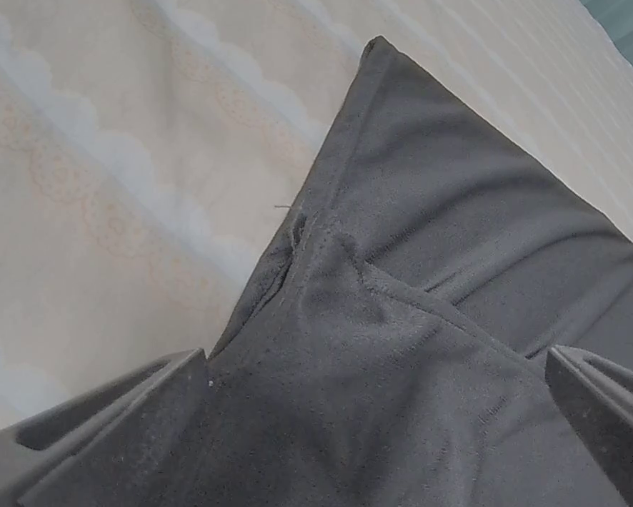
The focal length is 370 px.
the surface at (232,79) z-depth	15.7 centimeters
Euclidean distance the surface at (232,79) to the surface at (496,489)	23.0 centimeters
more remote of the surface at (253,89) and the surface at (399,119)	The surface at (399,119)
